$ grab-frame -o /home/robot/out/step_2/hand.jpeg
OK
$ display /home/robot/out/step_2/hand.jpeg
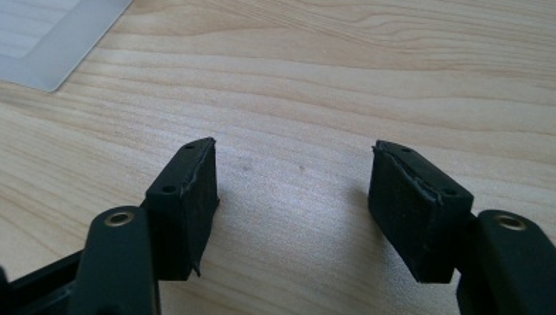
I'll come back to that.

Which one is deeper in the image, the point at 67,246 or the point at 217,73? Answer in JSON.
{"answer": "point at 217,73"}

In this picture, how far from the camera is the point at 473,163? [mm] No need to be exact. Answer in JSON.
{"answer_mm": 118}

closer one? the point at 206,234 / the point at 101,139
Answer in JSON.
{"answer": "point at 206,234"}

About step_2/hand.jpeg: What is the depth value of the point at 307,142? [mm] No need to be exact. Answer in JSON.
{"answer_mm": 120}

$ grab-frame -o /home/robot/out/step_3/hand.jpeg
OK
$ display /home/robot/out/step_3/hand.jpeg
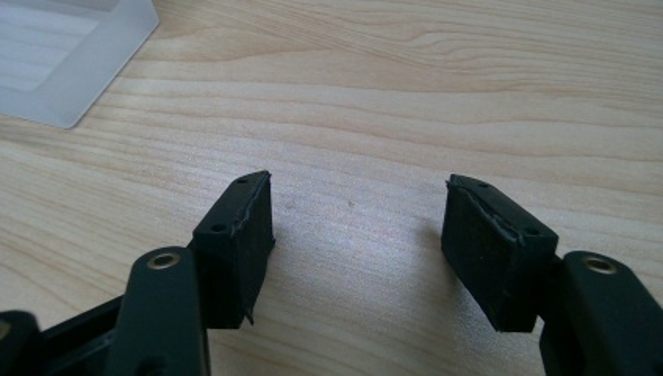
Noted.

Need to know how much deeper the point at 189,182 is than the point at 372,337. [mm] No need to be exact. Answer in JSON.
{"answer_mm": 24}

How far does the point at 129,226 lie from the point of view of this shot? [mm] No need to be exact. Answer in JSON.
{"answer_mm": 110}

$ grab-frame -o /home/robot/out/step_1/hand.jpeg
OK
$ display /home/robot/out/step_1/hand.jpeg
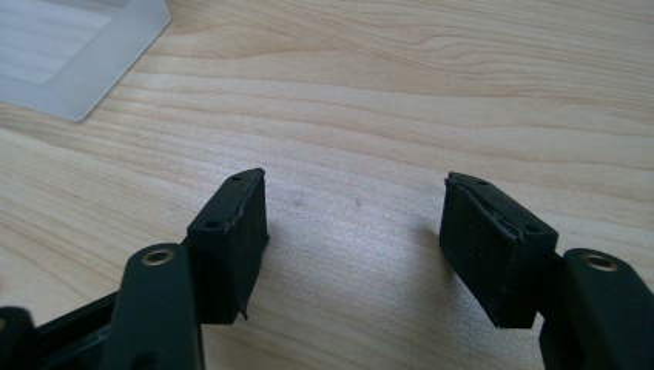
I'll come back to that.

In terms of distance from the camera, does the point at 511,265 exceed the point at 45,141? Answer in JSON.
{"answer": false}

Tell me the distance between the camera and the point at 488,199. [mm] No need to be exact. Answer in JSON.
{"answer_mm": 78}

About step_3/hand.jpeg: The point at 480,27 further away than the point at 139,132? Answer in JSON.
{"answer": true}

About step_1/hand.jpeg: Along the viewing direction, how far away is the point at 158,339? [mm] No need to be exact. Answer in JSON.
{"answer_mm": 46}

